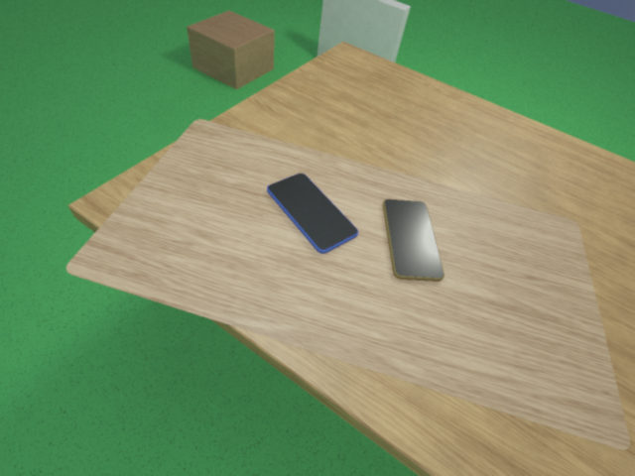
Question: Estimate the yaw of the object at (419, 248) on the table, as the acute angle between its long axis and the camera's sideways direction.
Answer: 90°

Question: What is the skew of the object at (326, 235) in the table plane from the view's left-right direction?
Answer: 54°

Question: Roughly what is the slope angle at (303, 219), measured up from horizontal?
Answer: 1°

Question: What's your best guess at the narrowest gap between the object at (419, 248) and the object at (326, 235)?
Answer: 1.7 in

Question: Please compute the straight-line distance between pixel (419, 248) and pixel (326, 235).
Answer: 5.2 in

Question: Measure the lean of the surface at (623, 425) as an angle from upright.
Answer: 88°

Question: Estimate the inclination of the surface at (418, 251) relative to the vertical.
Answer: 90°

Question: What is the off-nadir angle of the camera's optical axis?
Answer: 39°

